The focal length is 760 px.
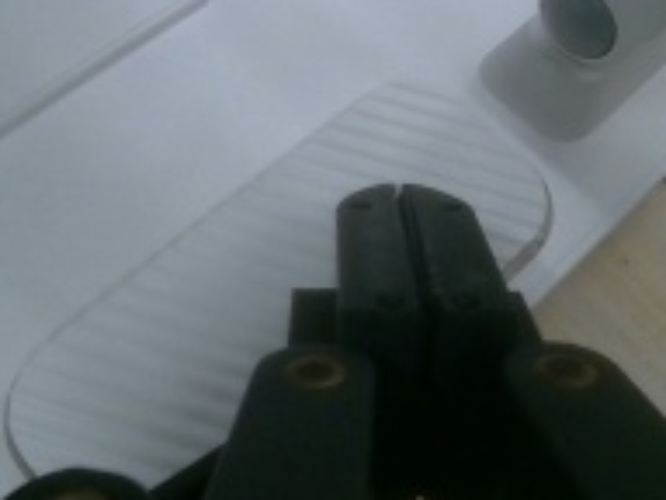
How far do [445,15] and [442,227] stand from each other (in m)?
0.082

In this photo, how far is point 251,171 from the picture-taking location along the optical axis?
0.132m

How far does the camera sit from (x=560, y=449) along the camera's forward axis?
0.203ft

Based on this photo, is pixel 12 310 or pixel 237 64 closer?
pixel 12 310

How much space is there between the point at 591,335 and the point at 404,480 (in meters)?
0.067

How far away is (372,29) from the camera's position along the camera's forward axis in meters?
0.157

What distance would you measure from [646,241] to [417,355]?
0.083 m

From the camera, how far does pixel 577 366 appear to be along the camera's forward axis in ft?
0.241

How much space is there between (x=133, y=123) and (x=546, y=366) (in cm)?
10.1

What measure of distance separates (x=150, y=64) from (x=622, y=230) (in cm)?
9.9

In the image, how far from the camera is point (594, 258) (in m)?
0.143

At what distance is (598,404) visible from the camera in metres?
0.068

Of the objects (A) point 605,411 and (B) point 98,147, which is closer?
(A) point 605,411

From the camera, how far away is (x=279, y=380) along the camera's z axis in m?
0.071

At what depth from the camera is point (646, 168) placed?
0.489 feet

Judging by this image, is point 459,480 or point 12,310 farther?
point 12,310

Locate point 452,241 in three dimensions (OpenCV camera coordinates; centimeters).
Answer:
(1.4, -0.1, 9.0)

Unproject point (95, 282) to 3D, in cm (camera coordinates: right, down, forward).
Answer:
(-3.8, 0.5, 12.1)

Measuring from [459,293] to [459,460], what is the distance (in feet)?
0.057

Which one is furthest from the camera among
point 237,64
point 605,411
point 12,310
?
point 237,64

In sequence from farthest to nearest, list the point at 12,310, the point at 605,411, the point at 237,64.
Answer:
the point at 237,64
the point at 12,310
the point at 605,411

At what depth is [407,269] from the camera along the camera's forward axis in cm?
8.6

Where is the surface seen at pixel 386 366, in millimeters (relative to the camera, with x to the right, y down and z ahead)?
(6, 12, 80)
